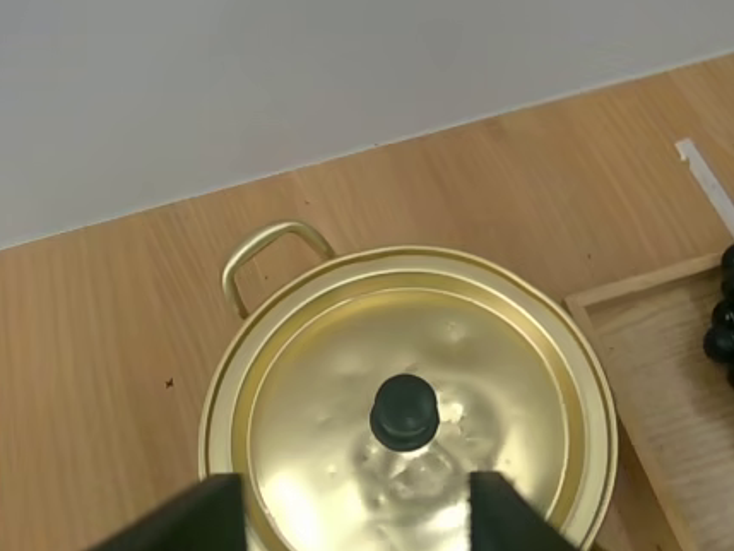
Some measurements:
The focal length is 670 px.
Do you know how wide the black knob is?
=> 0.025 m.
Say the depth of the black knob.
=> 0.249 m.
